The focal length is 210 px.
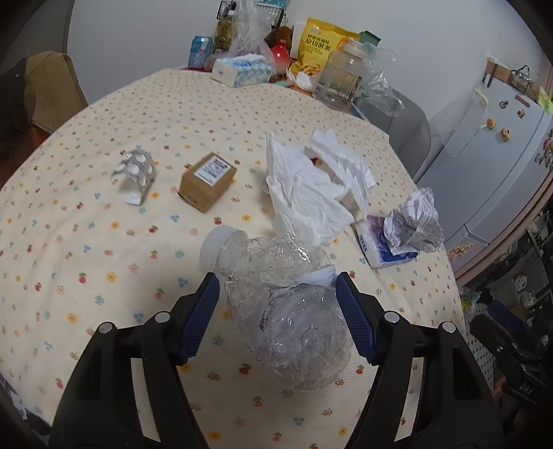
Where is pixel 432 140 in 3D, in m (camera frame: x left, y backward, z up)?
(-0.968, -0.984, 0.504)

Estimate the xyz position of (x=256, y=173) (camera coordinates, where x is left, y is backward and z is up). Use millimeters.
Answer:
(22, -237, 54)

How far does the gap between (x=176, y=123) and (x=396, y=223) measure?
310mm

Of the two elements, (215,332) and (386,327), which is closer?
(386,327)

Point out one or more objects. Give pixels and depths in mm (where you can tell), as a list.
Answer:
- flowered tablecloth (104, 249): 126 mm
- small brown box (207, 181): 168 mm
- large clear jug (340, 78)
- crumpled printed paper (413, 225): 172 mm
- tissue box (242, 71): 403 mm
- crushed clear plastic bottle (283, 304)

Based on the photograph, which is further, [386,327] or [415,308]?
[415,308]

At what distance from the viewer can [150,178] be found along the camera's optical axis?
178 millimetres

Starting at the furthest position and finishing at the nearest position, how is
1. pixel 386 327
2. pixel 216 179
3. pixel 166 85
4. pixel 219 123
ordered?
pixel 166 85 > pixel 219 123 > pixel 216 179 > pixel 386 327

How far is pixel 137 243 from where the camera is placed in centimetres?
14.1

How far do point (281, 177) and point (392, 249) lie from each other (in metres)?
0.135

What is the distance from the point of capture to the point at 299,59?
0.631 metres

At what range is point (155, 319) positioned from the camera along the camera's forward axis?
0.064 metres

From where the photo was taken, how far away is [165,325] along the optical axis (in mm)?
63

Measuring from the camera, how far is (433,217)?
153mm

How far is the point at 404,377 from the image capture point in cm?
3.9

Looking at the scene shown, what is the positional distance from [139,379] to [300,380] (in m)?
0.099

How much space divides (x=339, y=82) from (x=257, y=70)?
8.91 inches

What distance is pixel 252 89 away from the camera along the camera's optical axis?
17.51 inches
